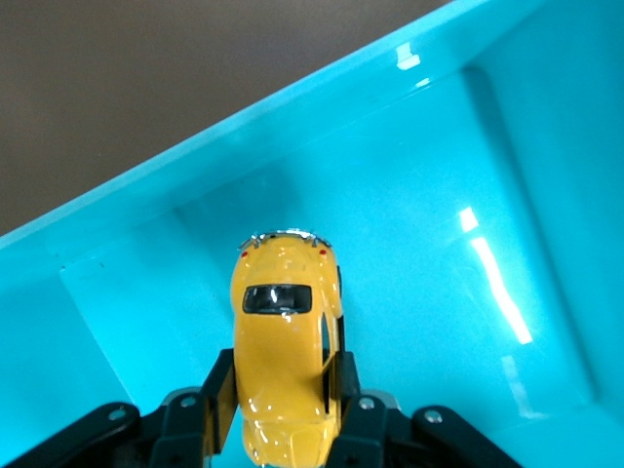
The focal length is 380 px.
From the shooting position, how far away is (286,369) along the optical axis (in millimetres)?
142

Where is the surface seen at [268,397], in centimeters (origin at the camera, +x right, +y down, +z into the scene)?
(-1.8, 6.2, 14.4)

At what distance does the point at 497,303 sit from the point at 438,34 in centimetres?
16.3

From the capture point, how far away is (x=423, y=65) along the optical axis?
171 mm

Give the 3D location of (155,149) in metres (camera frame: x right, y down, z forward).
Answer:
(-0.099, -0.054, 0.234)

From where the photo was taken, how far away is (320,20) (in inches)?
8.18

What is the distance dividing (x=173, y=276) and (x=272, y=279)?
129mm

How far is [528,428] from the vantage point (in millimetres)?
238

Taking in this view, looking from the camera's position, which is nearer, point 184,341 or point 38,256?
point 38,256

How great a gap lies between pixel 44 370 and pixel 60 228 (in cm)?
11.5

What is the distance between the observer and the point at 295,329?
0.141 meters

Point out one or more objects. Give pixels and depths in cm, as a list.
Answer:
- yellow beetle car [285, 336]: 14.1 cm

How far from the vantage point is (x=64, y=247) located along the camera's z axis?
0.677 ft

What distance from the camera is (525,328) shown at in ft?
0.759

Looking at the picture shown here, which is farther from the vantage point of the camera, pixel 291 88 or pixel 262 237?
pixel 262 237

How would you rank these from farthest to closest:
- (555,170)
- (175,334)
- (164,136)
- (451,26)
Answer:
(175,334) → (164,136) → (555,170) → (451,26)

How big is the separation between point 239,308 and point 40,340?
0.168 meters

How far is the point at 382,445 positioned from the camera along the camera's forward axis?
0.095 meters
